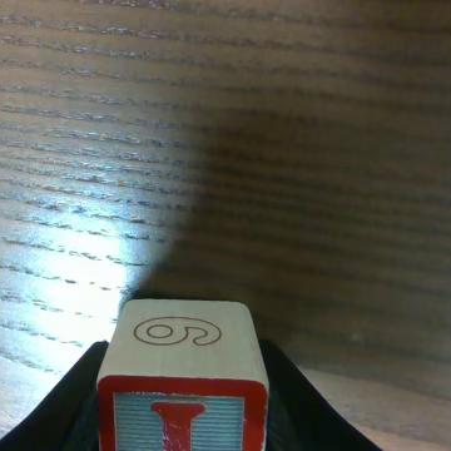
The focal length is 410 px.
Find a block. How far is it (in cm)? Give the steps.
Location: (183, 380)
Endpoints: (99, 375), (266, 375)
Size in pixels = 266 - 99 = 167 px
True size: about 3.0 cm
Distance from the camera = focal length * true size / size in pixels = 410 * 3.0 / 167 = 7.4 cm
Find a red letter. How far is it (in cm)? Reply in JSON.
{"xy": [177, 414], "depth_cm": 7.0}
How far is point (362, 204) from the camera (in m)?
0.088
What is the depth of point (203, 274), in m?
0.098
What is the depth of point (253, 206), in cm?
9.2
